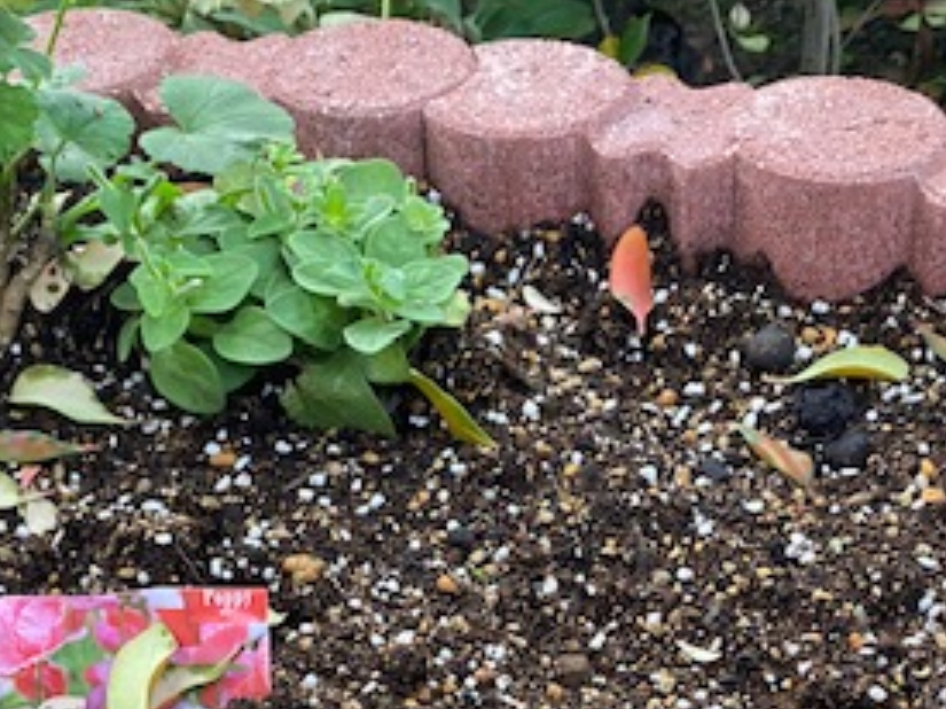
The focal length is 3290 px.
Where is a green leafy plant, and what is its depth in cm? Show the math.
Pixel: (270, 263)
Opposite edges: (111, 170), (414, 345)
Span in pixels = √((414 − 111)² + (345 − 170)²) = 350 px
Real span ≈ 10.2 cm
Distance from the camera = focal length × real span / span in pixels = 3290 × 10.2 / 350 = 95.9 cm
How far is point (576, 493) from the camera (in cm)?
96.6
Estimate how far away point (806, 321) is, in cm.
102.5
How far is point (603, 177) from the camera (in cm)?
104.0
